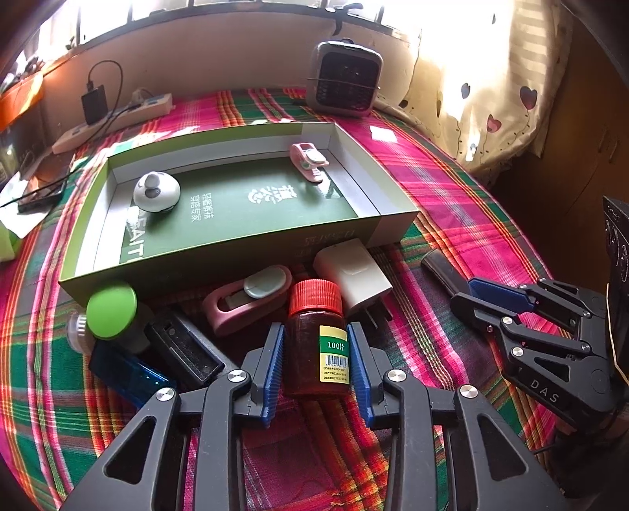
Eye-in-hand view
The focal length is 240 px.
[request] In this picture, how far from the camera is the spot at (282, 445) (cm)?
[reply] About 9.4 cm.
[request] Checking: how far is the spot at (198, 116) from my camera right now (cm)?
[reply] About 29.0 cm.
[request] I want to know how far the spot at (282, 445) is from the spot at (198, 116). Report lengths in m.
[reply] About 0.408 m.
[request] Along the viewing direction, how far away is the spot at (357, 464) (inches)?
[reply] About 3.6 in.
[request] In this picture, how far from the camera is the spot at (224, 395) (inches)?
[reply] About 2.6 in.
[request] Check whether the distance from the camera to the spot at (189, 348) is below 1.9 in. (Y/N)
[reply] N.
